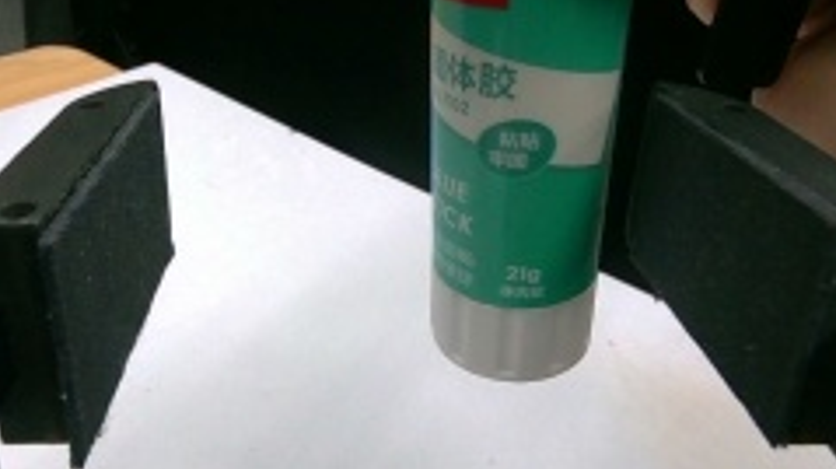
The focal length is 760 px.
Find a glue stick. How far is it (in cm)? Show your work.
Location: (529, 22)
Edges: (433, 65), (622, 63)
Span in the image = √((622 − 433)² + (65 − 63)²) = 189 px
Real span ≈ 2.3 cm
Depth = focal length × real span / span in the image = 760 × 2.3 / 189 = 9.2 cm
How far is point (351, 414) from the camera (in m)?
0.305
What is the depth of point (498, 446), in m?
0.306
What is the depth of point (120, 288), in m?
0.092
